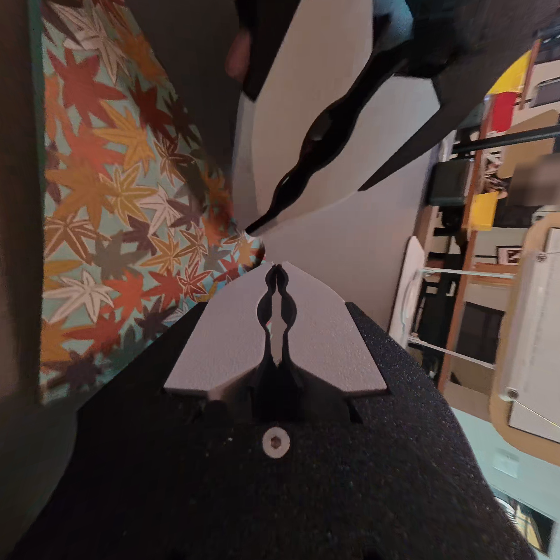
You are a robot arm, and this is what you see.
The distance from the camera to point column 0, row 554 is 7.6cm.
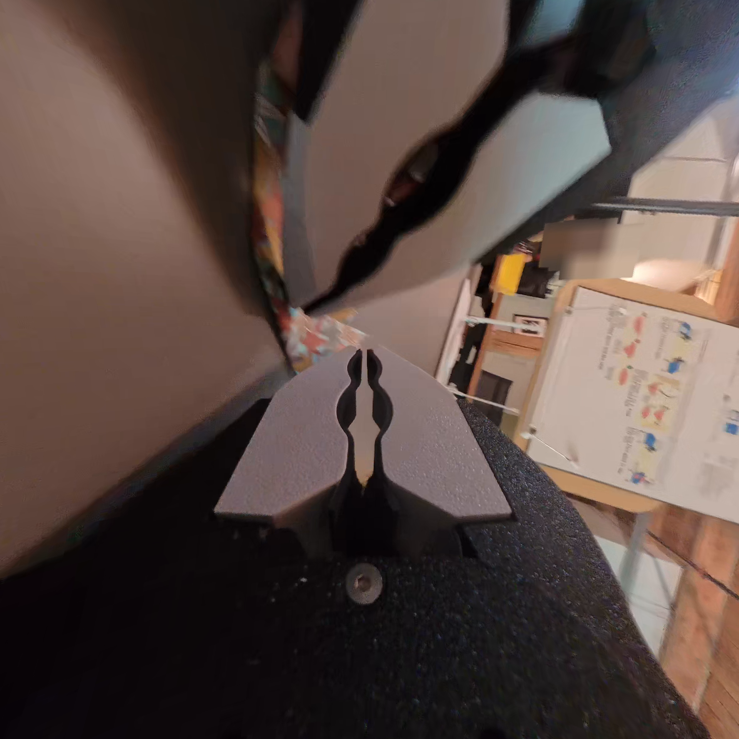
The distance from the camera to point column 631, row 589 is 352.3cm.
